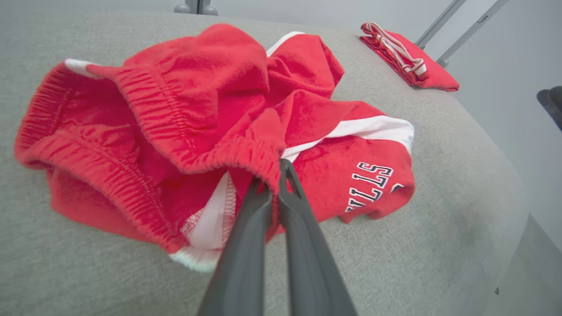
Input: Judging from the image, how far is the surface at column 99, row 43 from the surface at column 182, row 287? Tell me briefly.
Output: Best guess: 24.3 centimeters.
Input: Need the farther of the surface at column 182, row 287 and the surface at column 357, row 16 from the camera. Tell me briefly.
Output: The surface at column 357, row 16, I'd say.
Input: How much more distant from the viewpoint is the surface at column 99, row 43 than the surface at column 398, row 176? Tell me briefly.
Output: Around 4.2 centimeters, I think.
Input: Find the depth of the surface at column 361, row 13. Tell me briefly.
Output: Estimated at 79.0 centimeters.
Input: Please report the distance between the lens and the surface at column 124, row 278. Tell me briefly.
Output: About 11.6 centimeters from the camera.
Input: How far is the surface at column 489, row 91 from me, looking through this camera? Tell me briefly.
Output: 88.0 centimeters, roughly.
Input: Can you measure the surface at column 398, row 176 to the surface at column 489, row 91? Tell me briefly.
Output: Just about 109.7 centimeters.
